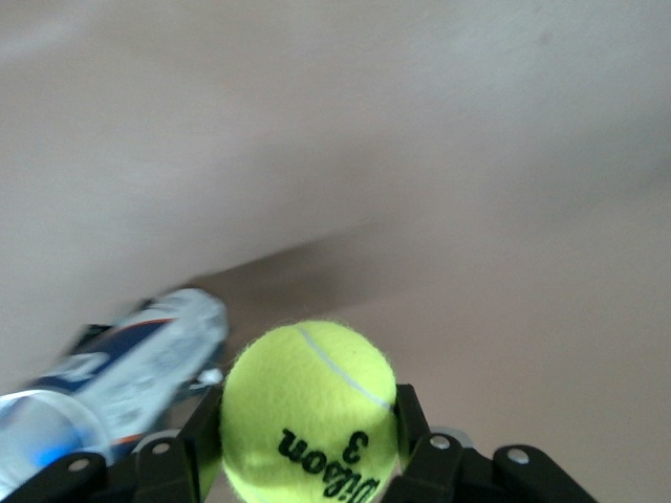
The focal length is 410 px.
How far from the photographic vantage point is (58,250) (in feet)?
1.40

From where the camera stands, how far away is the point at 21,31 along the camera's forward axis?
35.7 cm

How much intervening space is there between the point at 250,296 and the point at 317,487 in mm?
324

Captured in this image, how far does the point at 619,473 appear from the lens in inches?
17.76

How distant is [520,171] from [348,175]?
15.2 centimetres

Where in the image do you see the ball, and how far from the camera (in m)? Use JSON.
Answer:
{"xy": [309, 415], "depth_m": 0.119}

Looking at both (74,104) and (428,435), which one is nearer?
(428,435)

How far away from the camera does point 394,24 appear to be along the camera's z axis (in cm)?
32.7

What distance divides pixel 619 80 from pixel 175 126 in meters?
0.38

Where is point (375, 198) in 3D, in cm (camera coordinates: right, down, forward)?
(3.5, -5.1, 37.9)

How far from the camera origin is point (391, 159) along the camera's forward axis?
36.5cm

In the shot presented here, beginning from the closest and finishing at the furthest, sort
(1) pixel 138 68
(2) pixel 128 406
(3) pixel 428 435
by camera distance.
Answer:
1. (3) pixel 428 435
2. (2) pixel 128 406
3. (1) pixel 138 68

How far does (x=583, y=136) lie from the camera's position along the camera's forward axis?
338mm

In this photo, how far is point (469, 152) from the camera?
1.163 ft

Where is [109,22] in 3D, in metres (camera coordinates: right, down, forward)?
(-0.200, -0.202, 0.352)

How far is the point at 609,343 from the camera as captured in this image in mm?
399

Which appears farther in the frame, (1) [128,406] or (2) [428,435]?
(1) [128,406]

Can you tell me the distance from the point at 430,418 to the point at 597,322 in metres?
0.20
